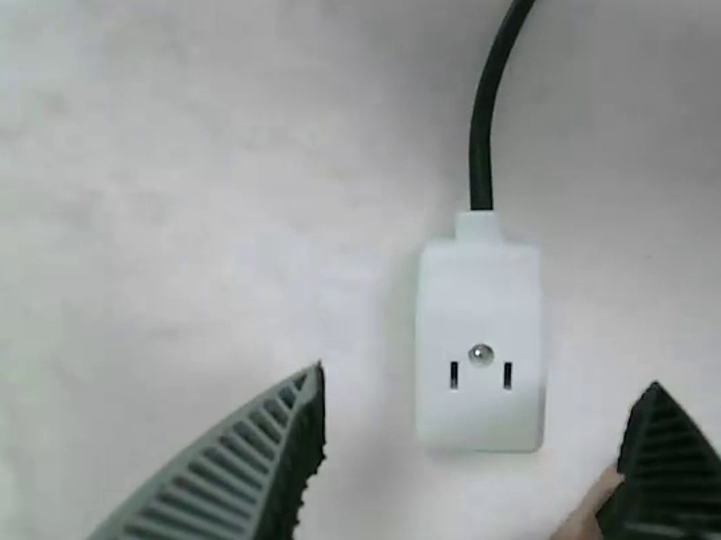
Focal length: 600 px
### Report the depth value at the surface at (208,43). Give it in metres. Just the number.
0.156

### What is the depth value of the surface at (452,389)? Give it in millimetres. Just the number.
157

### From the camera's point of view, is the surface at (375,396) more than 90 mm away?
Yes.

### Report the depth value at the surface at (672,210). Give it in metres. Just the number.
0.151

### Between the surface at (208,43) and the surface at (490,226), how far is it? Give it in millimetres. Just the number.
86

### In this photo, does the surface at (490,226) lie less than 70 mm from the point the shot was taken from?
No.

